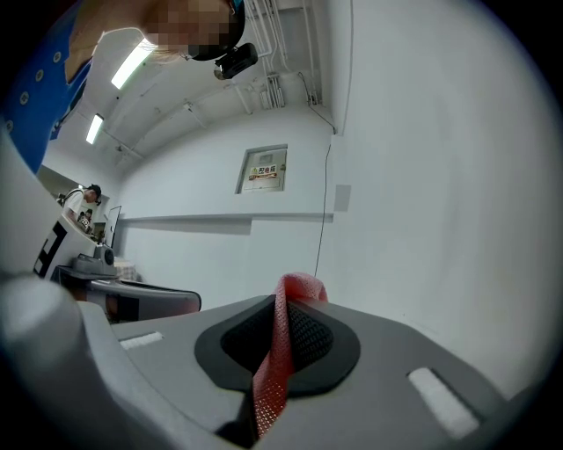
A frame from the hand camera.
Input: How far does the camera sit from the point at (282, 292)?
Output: About 10 centimetres.
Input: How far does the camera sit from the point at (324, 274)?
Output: About 88 centimetres.
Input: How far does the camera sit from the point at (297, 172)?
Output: About 107 centimetres.
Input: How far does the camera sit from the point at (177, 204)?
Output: About 135 centimetres.
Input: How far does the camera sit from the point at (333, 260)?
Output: About 89 centimetres.
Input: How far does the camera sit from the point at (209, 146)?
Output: About 148 centimetres.
